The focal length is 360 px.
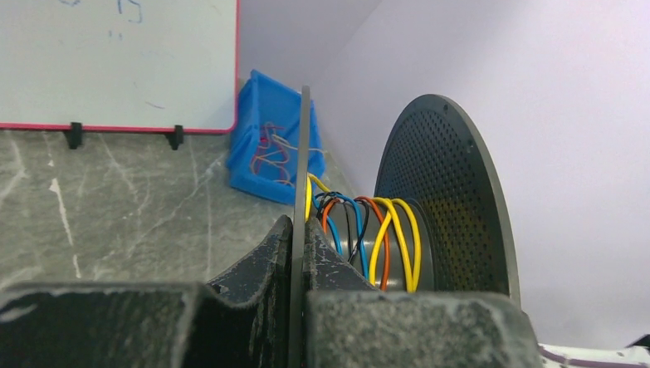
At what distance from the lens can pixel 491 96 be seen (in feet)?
2.365

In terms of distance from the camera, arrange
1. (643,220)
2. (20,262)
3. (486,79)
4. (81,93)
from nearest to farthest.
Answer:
(20,262), (81,93), (643,220), (486,79)

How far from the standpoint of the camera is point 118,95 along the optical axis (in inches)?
20.68

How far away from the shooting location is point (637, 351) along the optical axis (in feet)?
1.427

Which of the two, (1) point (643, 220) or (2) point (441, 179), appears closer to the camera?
(2) point (441, 179)

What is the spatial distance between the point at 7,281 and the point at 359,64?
31.82 inches

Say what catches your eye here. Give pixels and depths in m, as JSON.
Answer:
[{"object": "whiteboard", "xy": [98, 56], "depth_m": 0.499}]

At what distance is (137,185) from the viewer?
528 millimetres

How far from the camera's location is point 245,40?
0.784 meters

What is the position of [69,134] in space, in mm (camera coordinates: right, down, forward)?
(-357, -68, 486)

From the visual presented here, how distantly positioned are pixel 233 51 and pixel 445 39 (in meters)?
0.449

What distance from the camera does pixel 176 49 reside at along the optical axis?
578mm

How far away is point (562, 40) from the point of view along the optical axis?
0.638 m

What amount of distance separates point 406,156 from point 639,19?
0.630 metres

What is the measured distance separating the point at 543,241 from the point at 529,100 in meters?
0.265

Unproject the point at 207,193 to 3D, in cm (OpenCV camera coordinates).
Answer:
(-20.0, 1.7, 60.3)

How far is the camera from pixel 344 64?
95.3 centimetres

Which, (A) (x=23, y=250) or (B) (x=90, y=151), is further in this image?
(B) (x=90, y=151)
